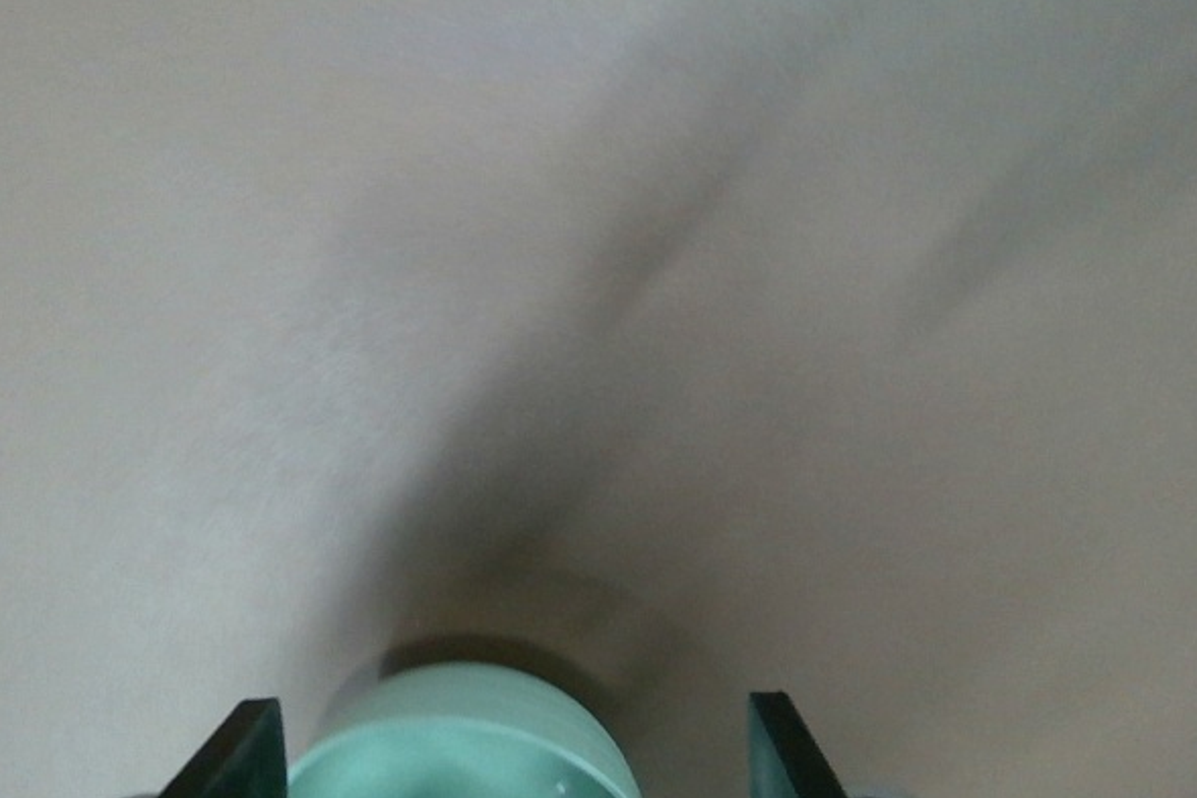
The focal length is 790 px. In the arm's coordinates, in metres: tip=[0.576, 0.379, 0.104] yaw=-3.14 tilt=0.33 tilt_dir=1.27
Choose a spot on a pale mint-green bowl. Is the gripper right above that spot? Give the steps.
Pale mint-green bowl: pixel (460, 786)
Going straight down, the gripper lands at: (567, 466)
Gap right in the image: about -0.039 m
Gap up in the image: about -0.127 m
Image right, in the arm's axes = (cos(yaw), sin(yaw)) = (cos(-3.14), sin(-3.14)) = (-1.000, -0.002)
Image up, in the arm's axes = (-sin(yaw), cos(yaw)) = (0.002, -1.000)
Move = gap right * image right + gap up * image up = -0.039 * (-1.000, -0.002) + (-0.127) * (0.002, -1.000) = (0.039, 0.127) m
Goal = tip + move = (0.576, 0.379) + (0.039, 0.127) = (0.615, 0.506) m
Distance to move = sqrt(0.039^2 + 0.127^2) = 0.133 m
Lined up (within 0.02 m)? 0.133 >= 0.02, so no
